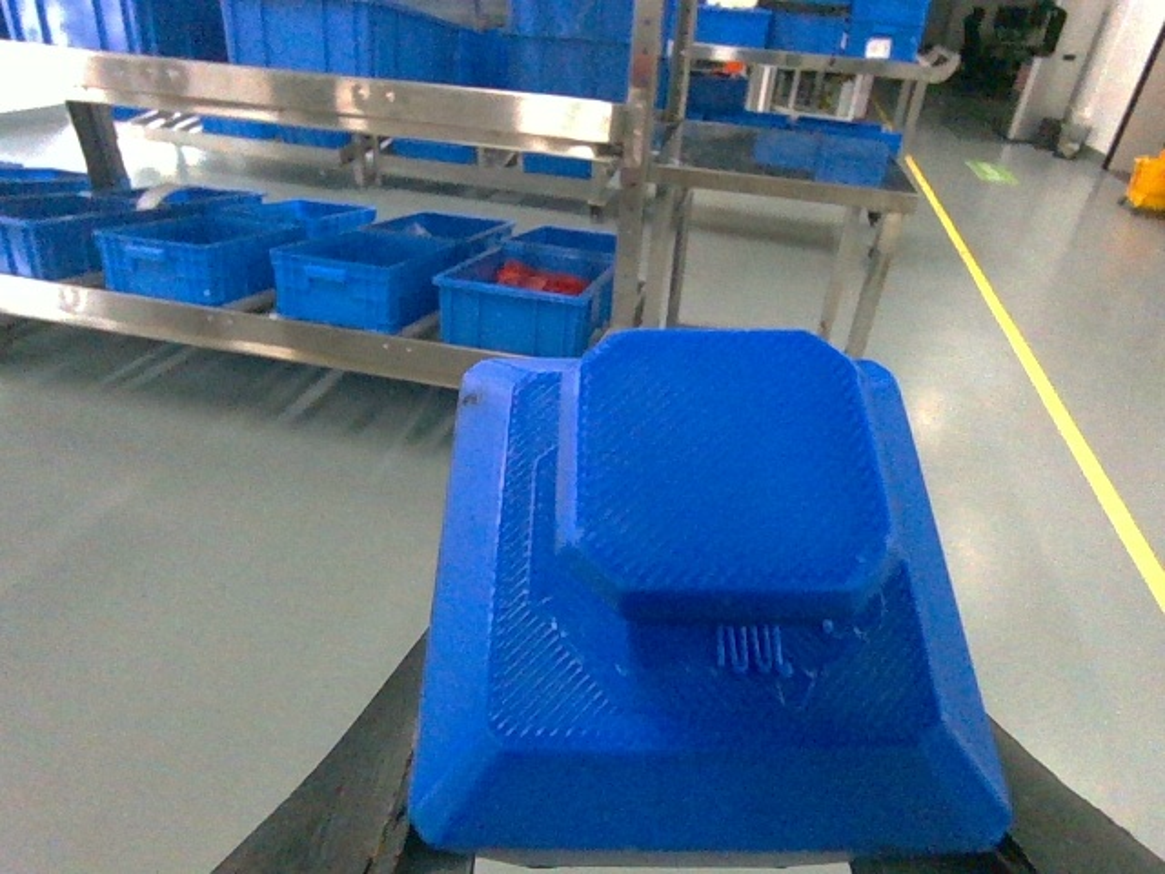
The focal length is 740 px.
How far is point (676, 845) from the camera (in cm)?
6.5
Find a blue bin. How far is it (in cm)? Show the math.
Pixel: (681, 474)
Opposite edges: (434, 597), (952, 597)
Size in pixels = 952 − 434 = 518 px
Actual size ≈ 4.8 cm
Distance = focal length × actual size ÷ size in pixels = 740 × 4.8 ÷ 518 = 6.9 cm
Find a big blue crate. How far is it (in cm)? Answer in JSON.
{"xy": [201, 259], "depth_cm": 172.8}
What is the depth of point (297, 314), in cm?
179.0
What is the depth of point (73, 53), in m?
1.48
